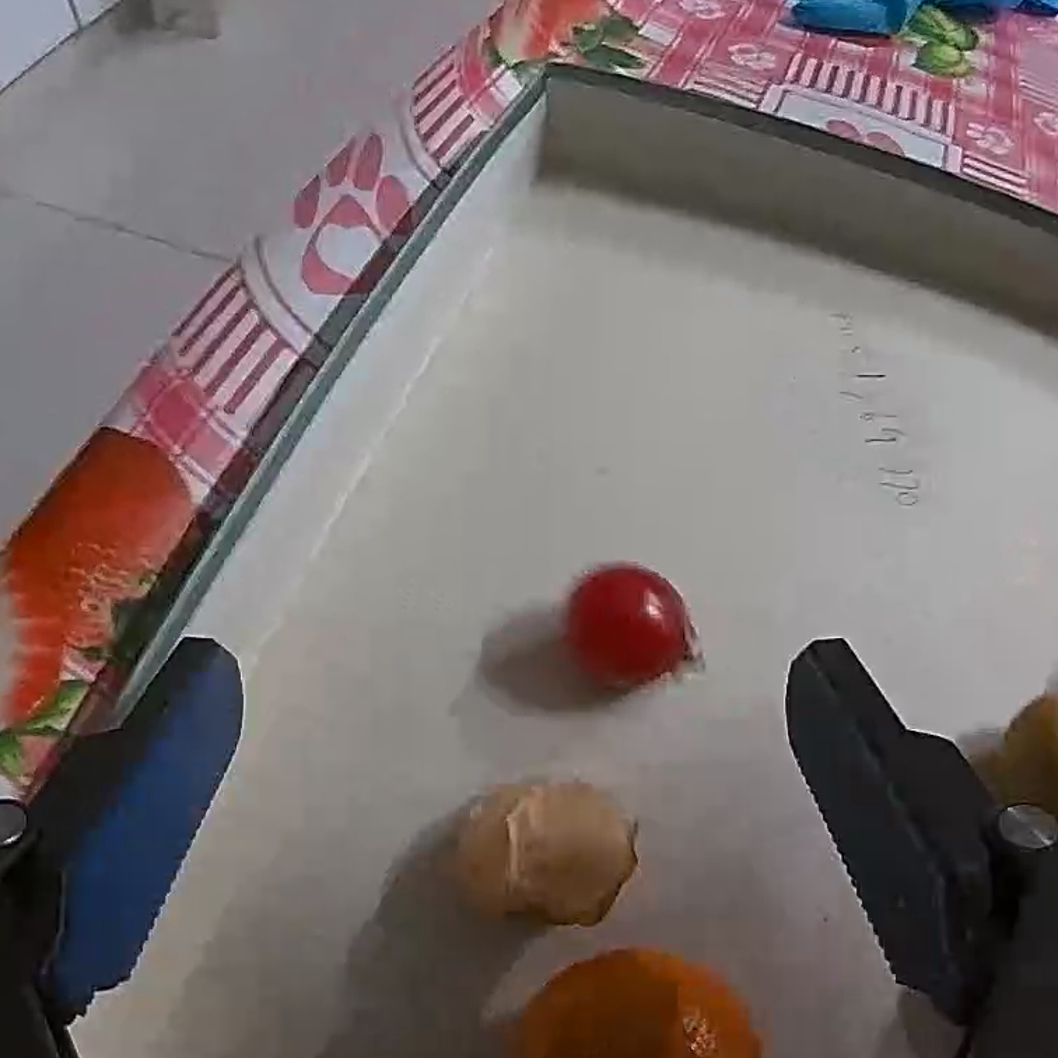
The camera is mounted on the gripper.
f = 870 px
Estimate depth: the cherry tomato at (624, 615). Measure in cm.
15.1cm
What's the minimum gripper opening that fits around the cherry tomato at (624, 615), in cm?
2.2cm
